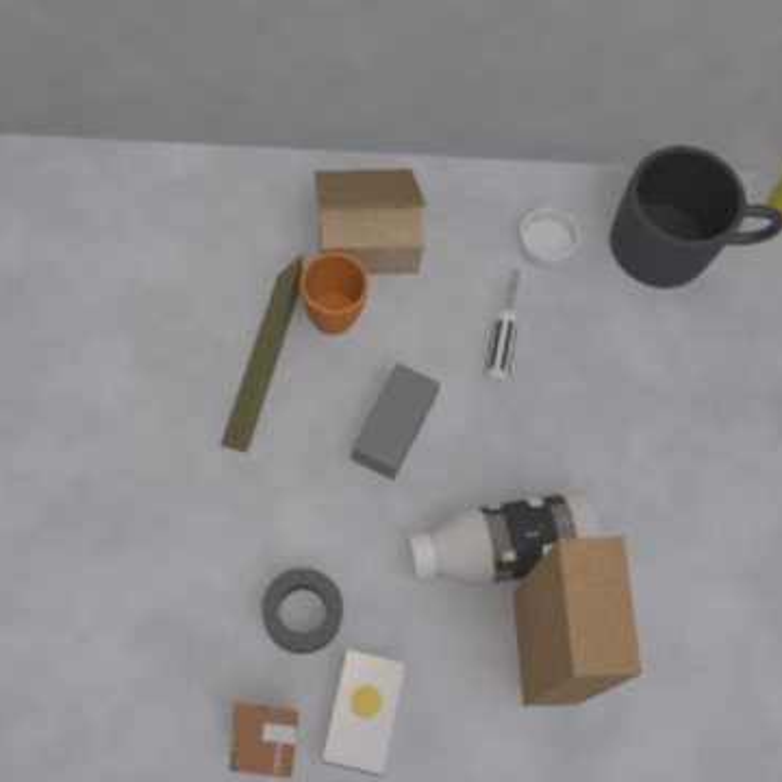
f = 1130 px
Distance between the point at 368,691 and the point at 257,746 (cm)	7.8
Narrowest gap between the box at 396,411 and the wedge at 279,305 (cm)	7.2
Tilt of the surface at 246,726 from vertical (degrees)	38
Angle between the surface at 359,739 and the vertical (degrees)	90
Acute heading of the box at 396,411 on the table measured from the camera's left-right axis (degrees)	64
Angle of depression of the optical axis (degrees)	68
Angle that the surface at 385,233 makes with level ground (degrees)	0
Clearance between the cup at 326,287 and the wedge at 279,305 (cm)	0.5
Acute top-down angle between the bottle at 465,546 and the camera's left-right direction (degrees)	11
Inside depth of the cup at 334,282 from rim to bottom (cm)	4.8
